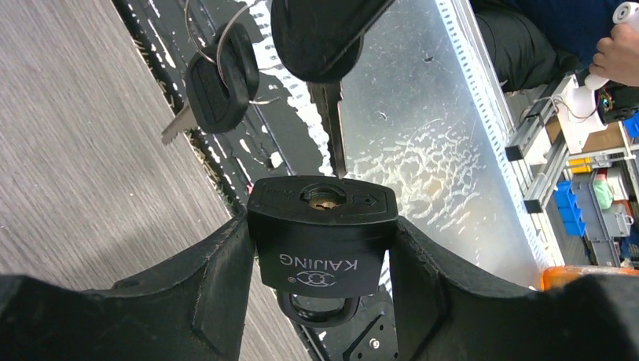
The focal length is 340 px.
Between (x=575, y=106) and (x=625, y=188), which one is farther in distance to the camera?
(x=625, y=188)

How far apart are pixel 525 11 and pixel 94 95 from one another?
954mm

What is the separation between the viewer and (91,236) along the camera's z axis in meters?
0.23

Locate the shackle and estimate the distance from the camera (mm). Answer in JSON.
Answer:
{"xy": [317, 310], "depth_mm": 174}

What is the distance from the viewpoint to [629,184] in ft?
9.40

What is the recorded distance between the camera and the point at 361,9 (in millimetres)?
80

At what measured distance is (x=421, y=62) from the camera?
0.49 m

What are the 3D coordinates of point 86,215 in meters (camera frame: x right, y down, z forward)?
(-0.157, 0.024, 0.229)

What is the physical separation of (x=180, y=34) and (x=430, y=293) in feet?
0.96

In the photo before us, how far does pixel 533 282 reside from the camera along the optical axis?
626mm

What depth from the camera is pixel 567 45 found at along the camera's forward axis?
32.57 inches

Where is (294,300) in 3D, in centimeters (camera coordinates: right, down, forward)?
(-1.3, 6.2, 17.3)

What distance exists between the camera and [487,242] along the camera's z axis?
21.31 inches

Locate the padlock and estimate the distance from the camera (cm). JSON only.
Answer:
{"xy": [322, 235], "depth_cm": 12.1}

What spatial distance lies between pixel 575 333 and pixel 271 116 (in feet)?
1.00

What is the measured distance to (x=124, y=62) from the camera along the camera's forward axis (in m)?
0.26

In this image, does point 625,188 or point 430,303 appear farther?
point 625,188

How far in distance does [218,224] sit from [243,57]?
20.6cm

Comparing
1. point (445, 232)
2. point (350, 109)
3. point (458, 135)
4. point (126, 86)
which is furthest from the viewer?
point (458, 135)
